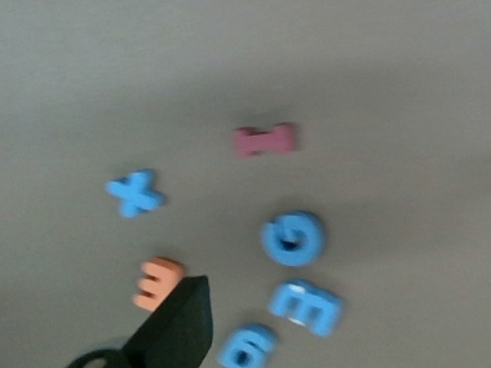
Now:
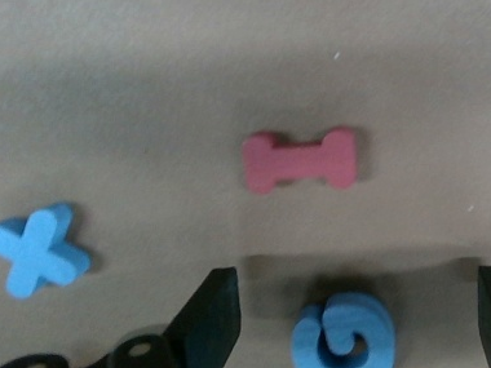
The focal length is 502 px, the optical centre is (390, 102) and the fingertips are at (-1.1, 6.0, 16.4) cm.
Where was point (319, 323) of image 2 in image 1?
[277, 225]
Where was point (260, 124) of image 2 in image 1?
[242, 123]
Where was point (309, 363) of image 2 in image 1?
[273, 246]
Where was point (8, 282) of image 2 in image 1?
[121, 209]
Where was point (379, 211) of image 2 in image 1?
[307, 166]
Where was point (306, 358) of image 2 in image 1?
[272, 244]
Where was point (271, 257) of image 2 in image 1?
[253, 191]
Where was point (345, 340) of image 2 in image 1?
[293, 234]
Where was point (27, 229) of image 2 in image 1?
[129, 182]
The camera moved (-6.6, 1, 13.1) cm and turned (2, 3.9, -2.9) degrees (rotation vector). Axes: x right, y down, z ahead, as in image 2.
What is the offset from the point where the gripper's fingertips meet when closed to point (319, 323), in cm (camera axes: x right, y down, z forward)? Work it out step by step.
Same point in image 1: (277, 225)
Lens distortion: small
With the camera's turn undone = (277, 225) rotated by (-2, -3.9, 2.9) degrees = (233, 239)
Shift in x = 233 - 319 = -86 px
Pixels from centre = 233 - 390 = -157 px
Depth = (focal length × move right - pixels from centre × move ahead) / shift = (502 × (-6.6) - (-157) × 13.1) / (-86) = (-3313.2 - (-2056.7)) / (-86) = -1256.5 / (-86) = 14.6 cm
Right of the camera = (x - centre x) × depth / focal length = (319 - 390) × 14.6 / 502 = -2.1 cm
Down from the camera = (y - centre y) × depth / focal length = (323 - 102) × 14.6 / 502 = 6.4 cm
From the fingertips = (right, down, depth) - fingertips = (-2.1, 6.4, 14.6) - (-1.1, 6.0, 16.4) = (-1.0, 0.4, -1.8) cm
Between the fingers? yes
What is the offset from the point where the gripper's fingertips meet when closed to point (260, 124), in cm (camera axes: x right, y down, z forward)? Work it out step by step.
Same point in image 1: (242, 123)
Lens distortion: small
With the camera's turn undone = (242, 123) rotated by (-2, -3.9, 2.9) degrees = (202, 133)
Shift in x = 202 - 260 = -58 px
Pixels from centre = 202 - 390 = -188 px
Depth = (focal length × move right - pixels from centre × move ahead) / shift = (502 × (-6.6) - (-188) × 13.1) / (-58) = (-3313.2 - (-2462.8)) / (-58) = -850.4 / (-58) = 14.7 cm
Right of the camera = (x - centre x) × depth / focal length = (260 - 390) × 14.7 / 502 = -3.8 cm
Down from the camera = (y - centre y) × depth / focal length = (124 - 102) × 14.7 / 502 = 0.6 cm
From the fingertips = (right, down, depth) - fingertips = (-3.8, 0.6, 14.7) - (-1.1, 6.0, 16.4) = (-2.7, -5.4, -1.7) cm
Between the fingers? no
